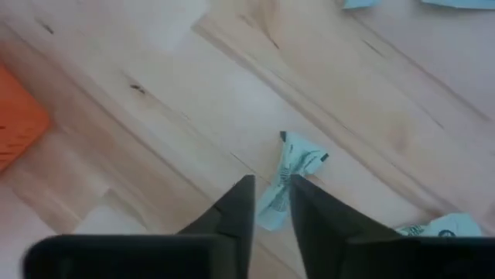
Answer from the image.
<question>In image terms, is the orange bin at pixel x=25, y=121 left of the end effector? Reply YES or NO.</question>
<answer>YES.</answer>
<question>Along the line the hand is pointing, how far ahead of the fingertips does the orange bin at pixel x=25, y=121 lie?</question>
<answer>3.5 cm along the approach axis.</answer>
